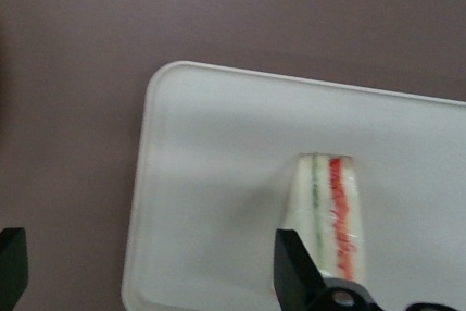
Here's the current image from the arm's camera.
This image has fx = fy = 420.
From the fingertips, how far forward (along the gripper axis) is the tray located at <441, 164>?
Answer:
It's 21.2 cm.
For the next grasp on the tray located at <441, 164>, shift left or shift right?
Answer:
right
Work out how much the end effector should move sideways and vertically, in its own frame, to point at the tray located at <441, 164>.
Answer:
It's 24.7 cm right and 4.3 cm down in the gripper's frame.
